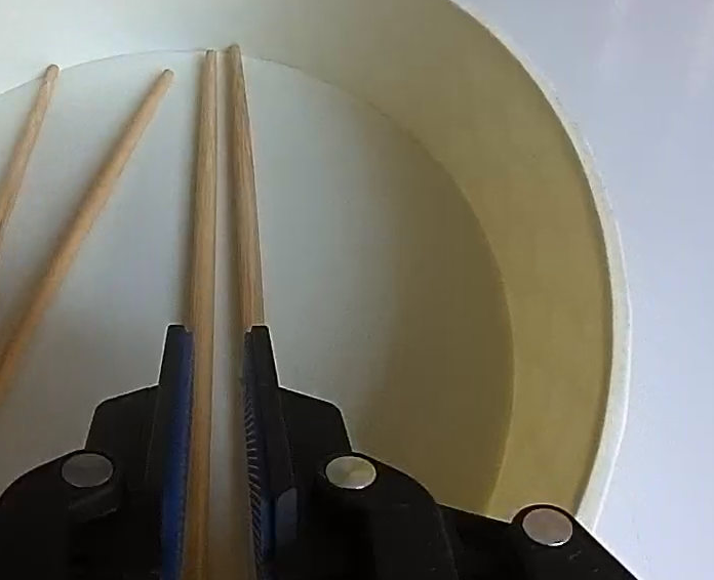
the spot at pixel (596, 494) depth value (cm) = 10
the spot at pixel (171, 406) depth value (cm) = 9
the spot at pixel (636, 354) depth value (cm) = 20
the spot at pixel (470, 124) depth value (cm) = 19
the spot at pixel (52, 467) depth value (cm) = 7
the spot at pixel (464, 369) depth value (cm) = 18
